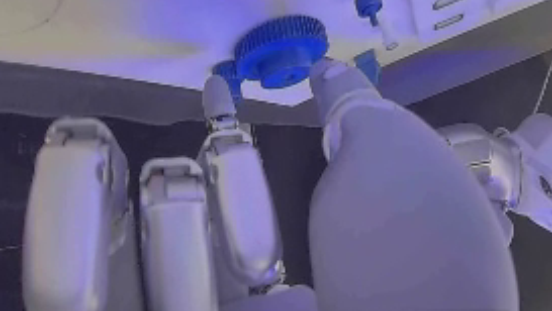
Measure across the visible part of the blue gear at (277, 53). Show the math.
Actual size ≈ 5.4 cm
Endpoints: (237, 64), (327, 41)
Size in pixels = √((327 - 237)² + (64 - 41)²) = 93 px
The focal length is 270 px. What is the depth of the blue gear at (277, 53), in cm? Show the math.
Depth = focal length × actual size / size in pixels = 270 × 5.4 / 93 = 15.7 cm
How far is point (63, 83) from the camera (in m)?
0.13
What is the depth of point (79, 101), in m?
0.16
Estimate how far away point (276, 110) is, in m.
0.33
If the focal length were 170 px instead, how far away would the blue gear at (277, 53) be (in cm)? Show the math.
Depth = focal length × actual size / size in pixels = 170 × 5.4 / 93 = 9.9 cm
